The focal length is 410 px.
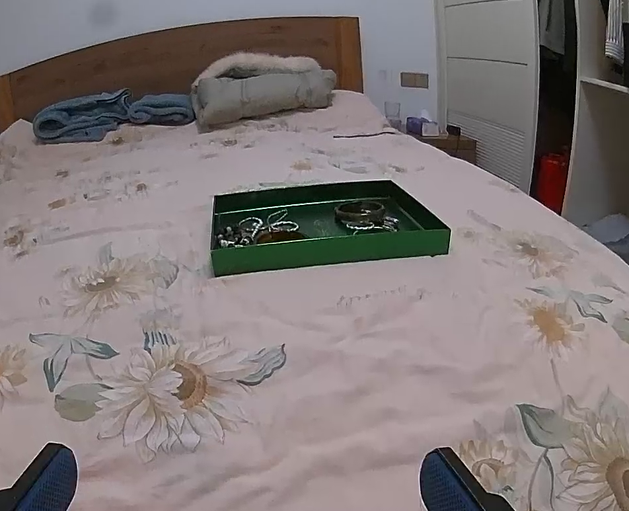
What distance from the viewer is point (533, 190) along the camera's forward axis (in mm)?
1586

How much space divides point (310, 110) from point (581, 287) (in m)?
1.258

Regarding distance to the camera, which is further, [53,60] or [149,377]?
[53,60]

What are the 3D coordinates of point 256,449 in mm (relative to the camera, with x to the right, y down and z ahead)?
(-36, 128, 246)

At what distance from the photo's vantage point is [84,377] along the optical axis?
0.297m

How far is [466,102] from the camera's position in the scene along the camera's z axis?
6.127ft

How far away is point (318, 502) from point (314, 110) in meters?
1.461

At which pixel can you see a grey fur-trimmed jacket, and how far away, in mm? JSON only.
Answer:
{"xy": [261, 88], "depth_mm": 1414}

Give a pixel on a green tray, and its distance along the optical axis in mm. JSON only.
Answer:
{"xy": [326, 256], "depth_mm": 478}

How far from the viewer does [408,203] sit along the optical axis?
61.9 cm

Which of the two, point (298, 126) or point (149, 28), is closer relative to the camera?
point (298, 126)

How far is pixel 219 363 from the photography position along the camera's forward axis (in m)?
0.321

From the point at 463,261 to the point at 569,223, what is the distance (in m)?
0.344

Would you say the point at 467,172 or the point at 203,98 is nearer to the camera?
the point at 467,172

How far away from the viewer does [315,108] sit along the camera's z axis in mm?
1507

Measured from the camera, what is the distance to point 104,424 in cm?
25.2

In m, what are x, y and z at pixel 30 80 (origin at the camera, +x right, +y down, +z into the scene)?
(-1.319, -0.948, 1.520)

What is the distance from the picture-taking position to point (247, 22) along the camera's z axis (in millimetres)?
1686

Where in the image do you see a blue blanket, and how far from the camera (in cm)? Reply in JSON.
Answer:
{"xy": [107, 112], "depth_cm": 142.3}

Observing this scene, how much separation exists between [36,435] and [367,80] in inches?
81.32
